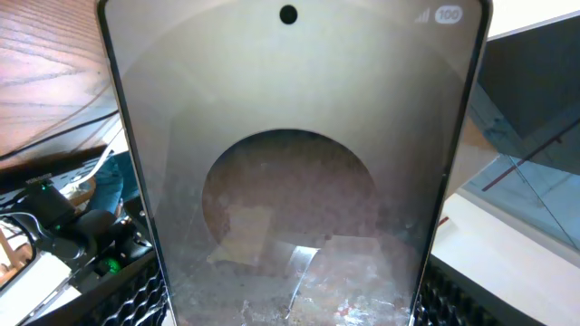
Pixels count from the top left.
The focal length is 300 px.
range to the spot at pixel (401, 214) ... 3.1 in
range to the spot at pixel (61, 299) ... 17.0 in
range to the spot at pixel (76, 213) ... 17.8 in
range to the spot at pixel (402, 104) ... 2.6 in
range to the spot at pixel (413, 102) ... 2.6 in
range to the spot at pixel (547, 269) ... 79.8 in
